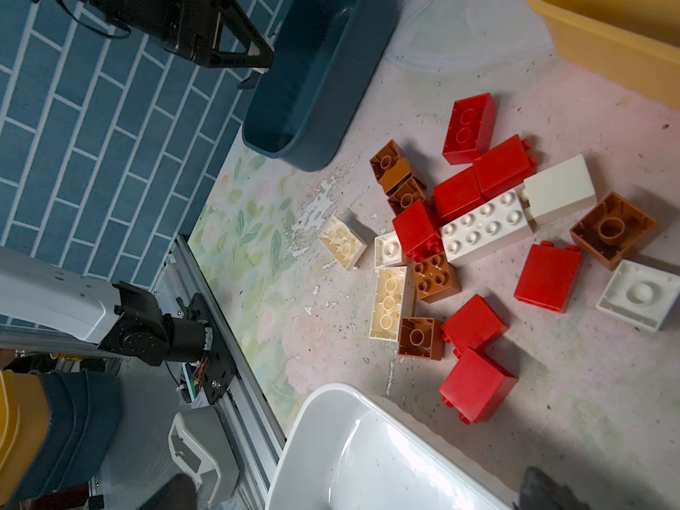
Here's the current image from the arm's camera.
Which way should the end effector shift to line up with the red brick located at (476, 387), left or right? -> Right.
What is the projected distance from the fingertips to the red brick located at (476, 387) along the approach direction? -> Around 116 mm.
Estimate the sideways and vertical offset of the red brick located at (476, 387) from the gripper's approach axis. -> 88 mm to the right, 68 mm down.
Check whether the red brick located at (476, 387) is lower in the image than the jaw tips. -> No.
